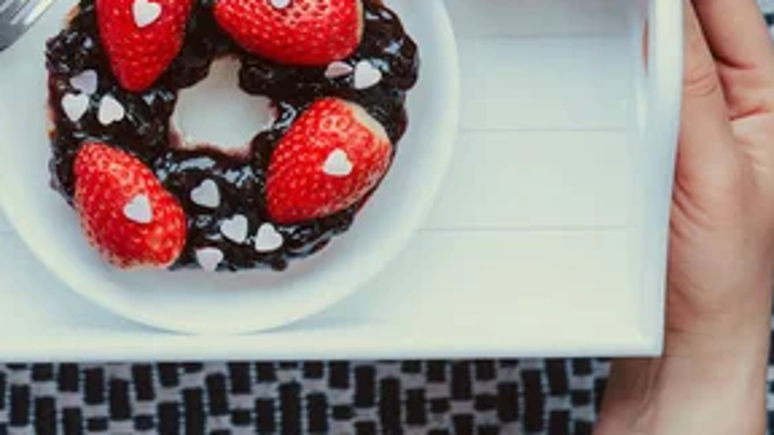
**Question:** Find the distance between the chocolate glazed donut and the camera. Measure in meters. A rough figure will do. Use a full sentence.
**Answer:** Along the camera's viewing axis, the chocolate glazed donut is 0.83 metres out.

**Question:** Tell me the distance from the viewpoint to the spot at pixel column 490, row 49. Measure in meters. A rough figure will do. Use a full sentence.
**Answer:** The spot at pixel column 490, row 49 has a depth from the camera of 0.86 metres.

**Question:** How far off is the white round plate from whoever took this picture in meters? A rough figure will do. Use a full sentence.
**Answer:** The depth of the white round plate is 0.85 metres.

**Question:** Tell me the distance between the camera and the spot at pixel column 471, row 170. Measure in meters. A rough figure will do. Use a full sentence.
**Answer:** The spot at pixel column 471, row 170 lies at roughly 0.86 metres from the camera.

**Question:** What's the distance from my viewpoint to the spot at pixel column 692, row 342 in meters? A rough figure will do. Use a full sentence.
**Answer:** The distance between the lens and the spot at pixel column 692, row 342 is 0.90 metres.

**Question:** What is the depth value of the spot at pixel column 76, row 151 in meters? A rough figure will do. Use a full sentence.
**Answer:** The range from the camera to the spot at pixel column 76, row 151 is 0.83 metres.

